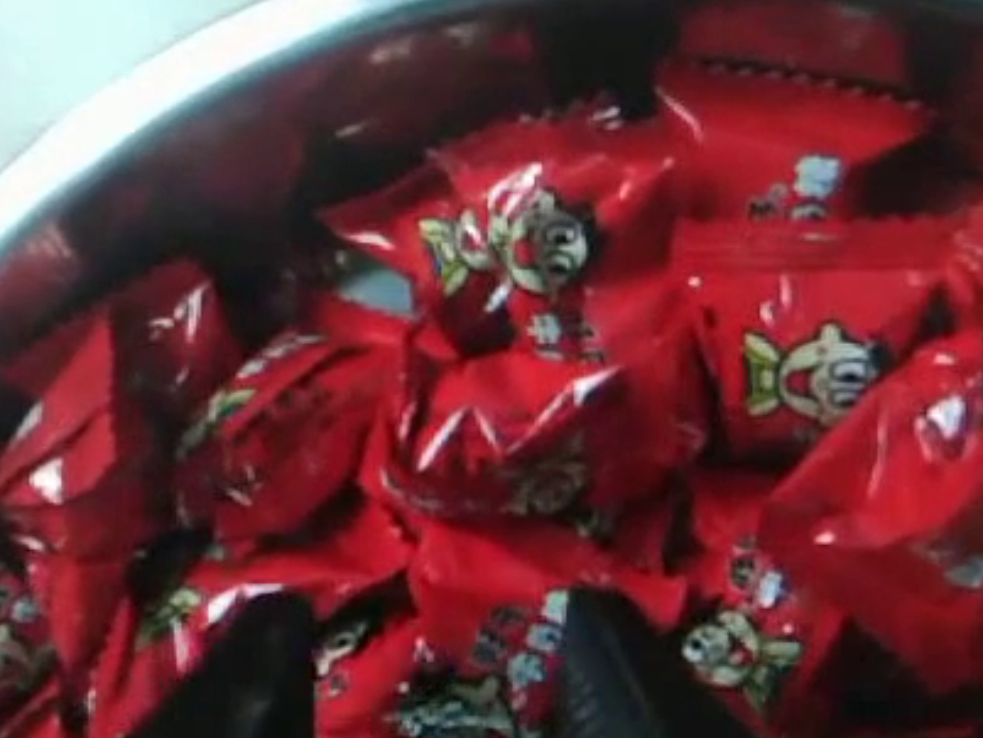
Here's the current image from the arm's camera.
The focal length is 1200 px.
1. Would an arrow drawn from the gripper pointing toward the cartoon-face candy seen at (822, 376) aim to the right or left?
Right.
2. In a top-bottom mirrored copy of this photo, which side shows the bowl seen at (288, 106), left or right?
Left.
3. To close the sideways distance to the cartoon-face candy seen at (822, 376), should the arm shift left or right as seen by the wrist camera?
Right.
